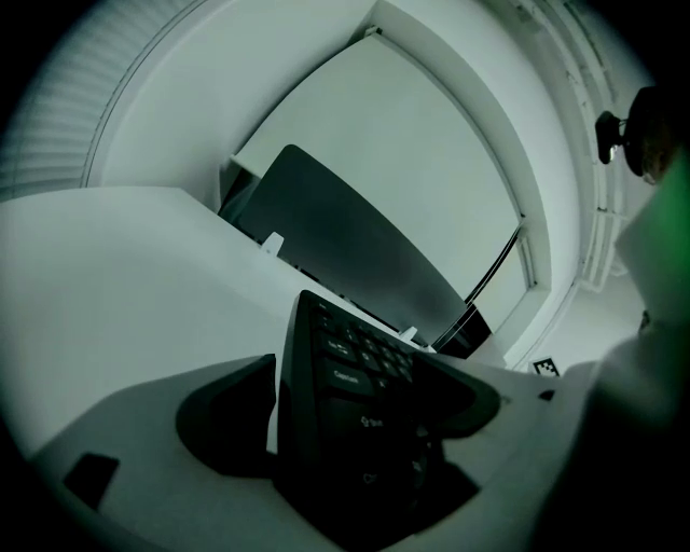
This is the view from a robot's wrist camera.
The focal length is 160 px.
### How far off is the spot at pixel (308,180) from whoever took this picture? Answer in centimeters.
I'd say 33.8 cm.

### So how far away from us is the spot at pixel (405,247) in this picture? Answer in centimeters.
Estimated at 42.7 cm.

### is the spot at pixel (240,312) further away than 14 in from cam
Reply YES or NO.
NO

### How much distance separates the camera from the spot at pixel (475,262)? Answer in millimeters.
The depth is 730 mm.

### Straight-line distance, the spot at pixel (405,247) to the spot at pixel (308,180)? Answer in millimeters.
Estimated: 300 mm.

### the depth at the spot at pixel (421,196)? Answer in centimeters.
56.6 cm.

